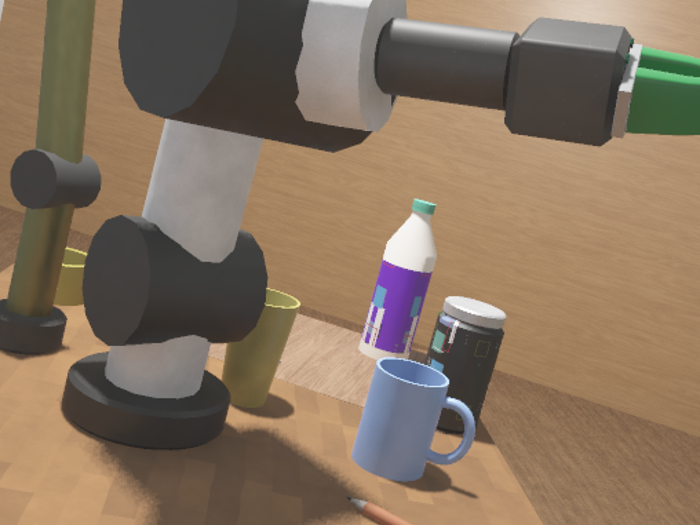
Depth estimate for the mug at (405, 420), please.
Answer: About 768 mm.
Please report the distance between the lens and point (32, 211).
Answer: About 838 mm.
Distance of point (105, 243) from camera < 1400 mm? (yes/no)
Answer: Yes.
Which object, point (119, 368) or point (346, 381), has more distance to the camera?
Answer: Point (346, 381).
Of the two, point (543, 500) and the jar at (465, 354), which is closest to the camera?
Answer: The jar at (465, 354).
Which is farther from the spot the photo was taken from, the cup at (259, 352) or point (113, 258)?
Answer: The cup at (259, 352).
What's the depth of point (427, 454) in this frame?
Answer: About 793 mm.
Checking: how far is the cup at (259, 352) from the jar at (465, 354)?
Answer: About 222 mm.
